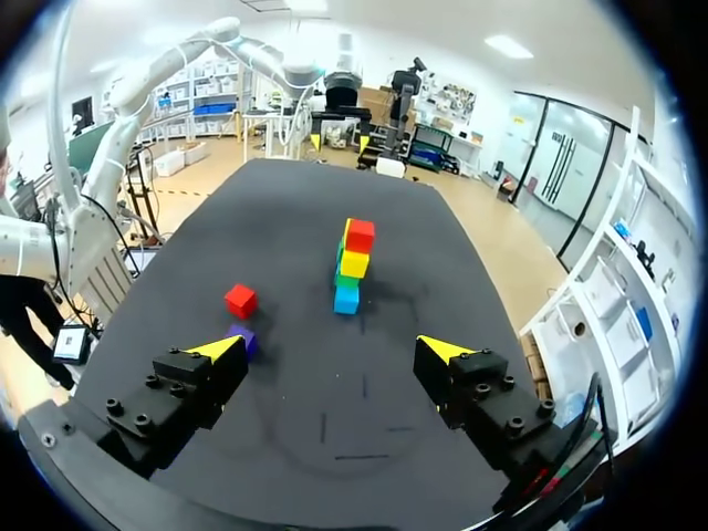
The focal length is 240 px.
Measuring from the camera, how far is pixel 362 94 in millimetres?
3305

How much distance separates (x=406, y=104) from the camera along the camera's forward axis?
2033 millimetres

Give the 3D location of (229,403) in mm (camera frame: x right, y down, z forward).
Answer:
(-120, 160, 200)

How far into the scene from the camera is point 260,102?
3385 millimetres

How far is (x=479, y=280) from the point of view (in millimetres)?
428

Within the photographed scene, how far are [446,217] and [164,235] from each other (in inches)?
73.94

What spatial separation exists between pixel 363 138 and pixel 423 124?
156.97 inches

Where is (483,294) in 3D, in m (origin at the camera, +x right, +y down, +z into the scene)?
(0.287, 0.074, 0.397)

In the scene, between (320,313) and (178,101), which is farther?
(178,101)

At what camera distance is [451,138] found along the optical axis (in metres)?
3.718

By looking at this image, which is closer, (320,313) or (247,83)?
(320,313)

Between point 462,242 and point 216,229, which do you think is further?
point 462,242

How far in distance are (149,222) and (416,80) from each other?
9.546 ft

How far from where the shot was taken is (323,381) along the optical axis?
0.244 meters

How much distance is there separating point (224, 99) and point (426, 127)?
12.443ft

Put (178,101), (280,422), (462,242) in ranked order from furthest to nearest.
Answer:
(178,101) > (462,242) > (280,422)

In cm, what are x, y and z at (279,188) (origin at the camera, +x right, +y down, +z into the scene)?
(-15.7, -18.1, 58.4)

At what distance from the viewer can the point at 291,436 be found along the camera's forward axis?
18.7cm

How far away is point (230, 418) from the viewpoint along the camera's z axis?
18.6 cm

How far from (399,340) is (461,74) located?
5.006m

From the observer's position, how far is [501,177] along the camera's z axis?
395.1cm

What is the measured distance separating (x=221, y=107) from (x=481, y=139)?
16.904 feet

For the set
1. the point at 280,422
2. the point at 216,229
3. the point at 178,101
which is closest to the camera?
the point at 280,422
